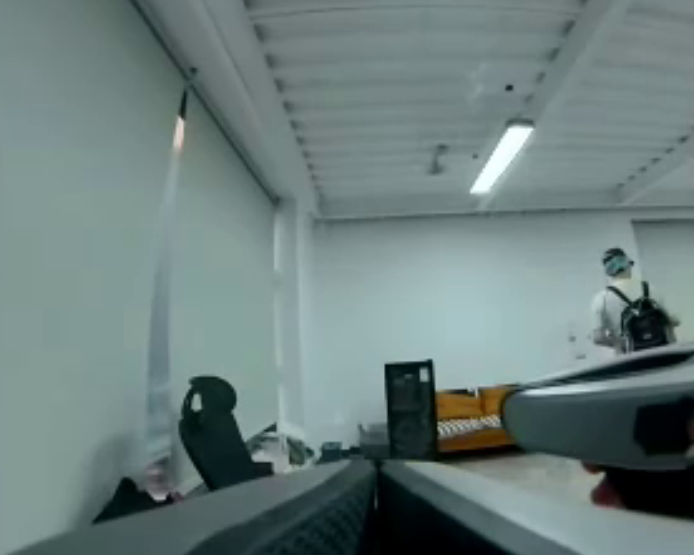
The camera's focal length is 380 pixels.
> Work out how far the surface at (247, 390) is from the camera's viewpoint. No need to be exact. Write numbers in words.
Eight feet.
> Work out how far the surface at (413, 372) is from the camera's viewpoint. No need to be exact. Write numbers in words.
Ten feet.
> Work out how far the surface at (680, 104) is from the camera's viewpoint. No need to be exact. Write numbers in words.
Eight feet.
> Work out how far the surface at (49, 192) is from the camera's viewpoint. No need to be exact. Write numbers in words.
Three feet.
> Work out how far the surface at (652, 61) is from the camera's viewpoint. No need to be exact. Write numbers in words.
Six feet.
